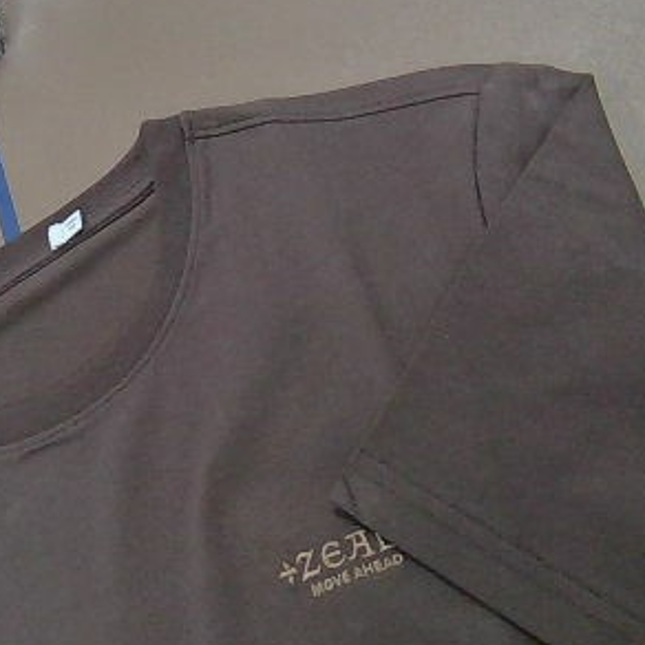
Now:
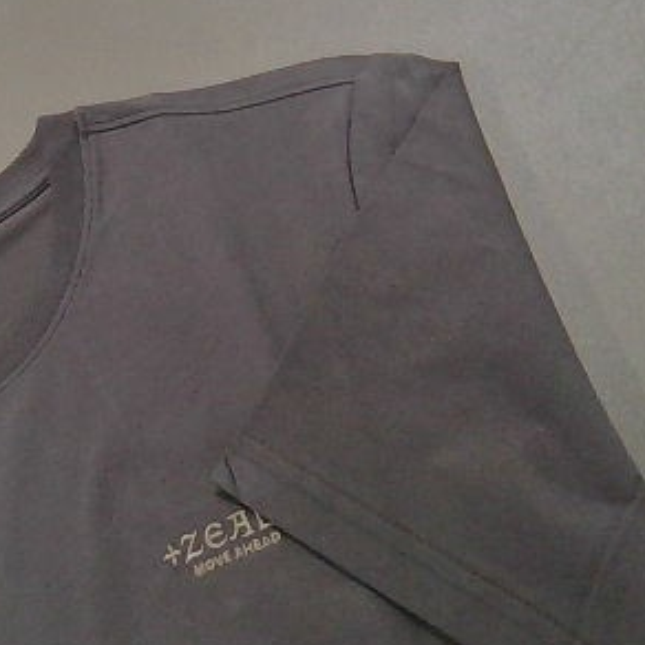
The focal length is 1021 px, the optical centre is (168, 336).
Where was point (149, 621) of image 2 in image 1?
[257, 640]
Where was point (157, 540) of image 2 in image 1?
[272, 557]
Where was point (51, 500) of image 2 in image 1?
[151, 517]
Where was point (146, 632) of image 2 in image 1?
out of view
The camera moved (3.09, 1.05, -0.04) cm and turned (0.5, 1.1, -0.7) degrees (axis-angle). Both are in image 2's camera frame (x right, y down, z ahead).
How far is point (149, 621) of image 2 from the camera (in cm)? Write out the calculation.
Match in image 1: (257, 640)
Lens distortion: small
Without the rotation = (257, 640) rotated by (-0.5, -1.1, 0.7) degrees = (234, 650)
Shift in x = 234 - 149 = 85 px
Pixels from centre = 234 - 168 = 66 px
Depth = (focal length × move right - pixels from centre × move ahead) / shift = (1021 × 3.09 - 66 × (-0.04)) / 85 = (3154.89 - (-2.64)) / 85 = 3157.53 / 85 = 37.1 cm
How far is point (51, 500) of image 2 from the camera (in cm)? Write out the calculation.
Match in image 1: (151, 517)
Lens distortion: small
Without the rotation = (151, 517) rotated by (-0.5, -1.1, 0.7) degrees = (129, 526)
Shift in x = 129 - 51 = 78 px
Pixels from centre = 129 - 168 = -39 px
Depth = (focal length × move right - pixels from centre × move ahead) / shift = (1021 × 3.09 - (-39) × (-0.04)) / 78 = (3154.89 - 1.56) / 78 = 3153.33 / 78 = 40.4 cm
